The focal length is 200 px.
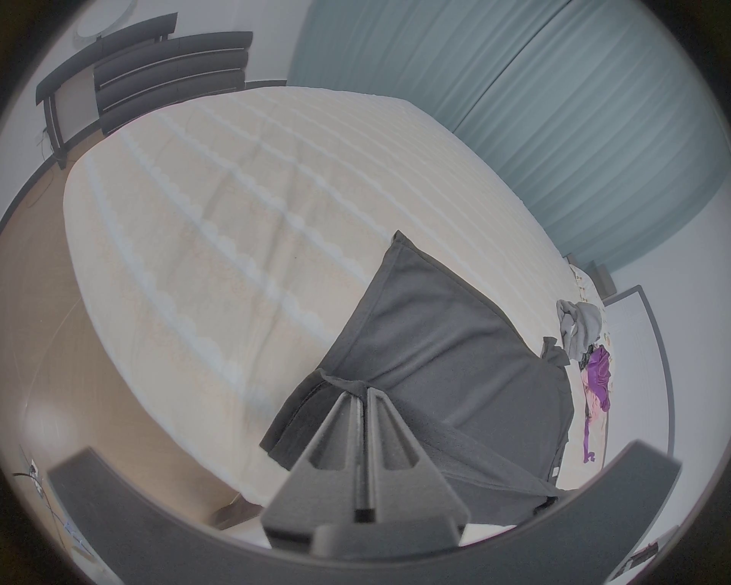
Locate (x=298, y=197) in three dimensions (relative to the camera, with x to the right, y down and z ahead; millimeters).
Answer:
(-82, -117, 223)

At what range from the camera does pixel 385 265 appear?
0.231m

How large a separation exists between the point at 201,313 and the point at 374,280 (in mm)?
171

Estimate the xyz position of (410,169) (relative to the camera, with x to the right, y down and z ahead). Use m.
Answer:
(0.100, -0.266, 0.379)

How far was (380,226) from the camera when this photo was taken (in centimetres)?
26.2

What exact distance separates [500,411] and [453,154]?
0.815m

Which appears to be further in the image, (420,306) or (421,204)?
(421,204)

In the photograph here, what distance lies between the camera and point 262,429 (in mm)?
122

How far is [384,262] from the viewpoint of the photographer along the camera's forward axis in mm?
233

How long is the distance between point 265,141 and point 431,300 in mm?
343

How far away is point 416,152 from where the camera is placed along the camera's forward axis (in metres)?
0.442

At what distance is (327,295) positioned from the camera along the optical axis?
191 mm

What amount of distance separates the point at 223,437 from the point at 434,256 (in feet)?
1.053

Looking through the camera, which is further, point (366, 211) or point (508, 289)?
point (508, 289)

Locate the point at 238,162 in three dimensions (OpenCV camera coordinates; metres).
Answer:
(-0.169, -0.174, 0.207)

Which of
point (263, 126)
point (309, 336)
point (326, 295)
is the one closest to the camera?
point (309, 336)

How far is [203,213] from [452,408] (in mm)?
343

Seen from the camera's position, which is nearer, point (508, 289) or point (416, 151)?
point (508, 289)

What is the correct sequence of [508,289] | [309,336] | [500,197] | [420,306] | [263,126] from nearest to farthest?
[309,336], [420,306], [263,126], [508,289], [500,197]

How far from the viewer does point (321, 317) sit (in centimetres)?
18.0

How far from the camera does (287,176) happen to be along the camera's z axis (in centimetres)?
23.0

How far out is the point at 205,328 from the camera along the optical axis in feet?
0.435

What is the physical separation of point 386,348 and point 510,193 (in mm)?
1129
